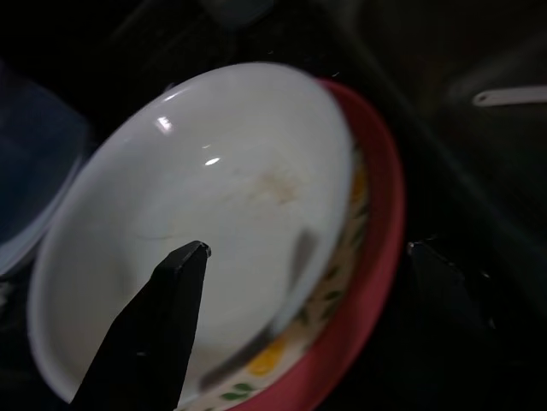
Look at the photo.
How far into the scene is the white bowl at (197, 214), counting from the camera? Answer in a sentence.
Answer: Judging by eye, the white bowl at (197, 214) is 7.5 inches from the camera.
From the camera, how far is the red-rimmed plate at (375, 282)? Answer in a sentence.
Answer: Seen from the camera, the red-rimmed plate at (375, 282) lies at a depth of 4.7 inches.
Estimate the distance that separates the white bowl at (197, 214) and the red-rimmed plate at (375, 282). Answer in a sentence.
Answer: The actual distance between the white bowl at (197, 214) and the red-rimmed plate at (375, 282) is close to 4.2 inches.
